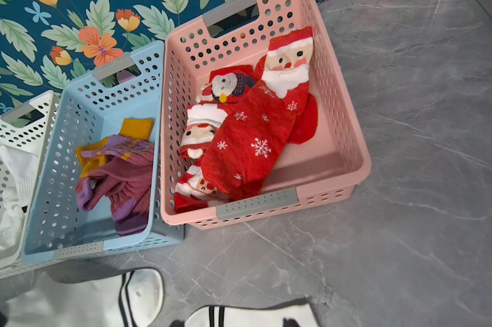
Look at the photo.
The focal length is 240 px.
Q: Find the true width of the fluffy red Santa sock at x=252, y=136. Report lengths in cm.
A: about 7.3 cm
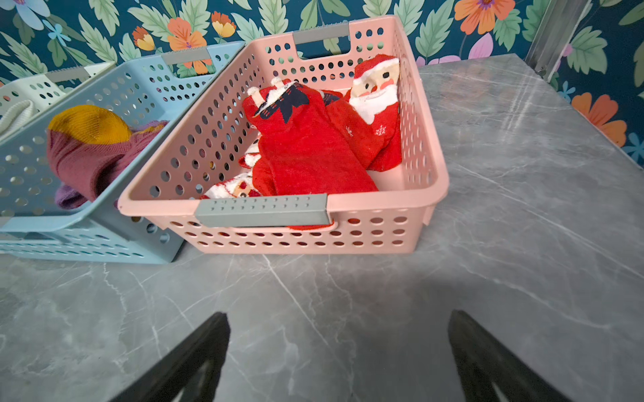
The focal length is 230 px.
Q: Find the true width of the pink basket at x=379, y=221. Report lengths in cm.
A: about 21.1 cm
